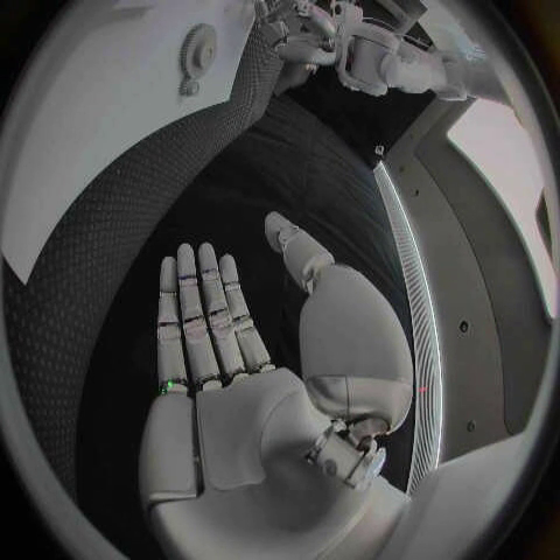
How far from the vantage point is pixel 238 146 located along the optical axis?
91.9 centimetres

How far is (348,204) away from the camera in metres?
1.253

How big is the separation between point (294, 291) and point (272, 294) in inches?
4.15

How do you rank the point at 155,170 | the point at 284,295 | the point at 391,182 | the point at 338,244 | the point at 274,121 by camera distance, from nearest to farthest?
the point at 155,170 < the point at 284,295 < the point at 338,244 < the point at 274,121 < the point at 391,182

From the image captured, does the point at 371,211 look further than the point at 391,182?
No

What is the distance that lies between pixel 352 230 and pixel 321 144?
3.725 feet

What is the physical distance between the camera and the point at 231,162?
2.714 feet

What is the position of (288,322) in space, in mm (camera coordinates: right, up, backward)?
(53, -133, -618)

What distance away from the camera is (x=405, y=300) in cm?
117.3

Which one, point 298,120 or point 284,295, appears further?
point 298,120

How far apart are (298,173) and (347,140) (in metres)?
1.993

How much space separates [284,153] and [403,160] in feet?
7.476

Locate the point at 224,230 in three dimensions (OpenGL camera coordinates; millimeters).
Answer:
(-219, 173, -647)

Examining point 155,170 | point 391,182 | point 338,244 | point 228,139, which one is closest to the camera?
point 155,170

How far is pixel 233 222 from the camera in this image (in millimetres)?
683

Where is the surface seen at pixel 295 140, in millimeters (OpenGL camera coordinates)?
(201, 1114, -1329)

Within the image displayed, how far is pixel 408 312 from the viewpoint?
113.8 centimetres

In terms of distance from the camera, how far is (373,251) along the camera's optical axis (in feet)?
3.782

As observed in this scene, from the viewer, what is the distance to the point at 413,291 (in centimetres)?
124.0

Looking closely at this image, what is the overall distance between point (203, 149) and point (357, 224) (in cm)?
125.1

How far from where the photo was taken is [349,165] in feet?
5.800

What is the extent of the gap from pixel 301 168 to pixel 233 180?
2.055 feet

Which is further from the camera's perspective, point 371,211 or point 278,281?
point 371,211
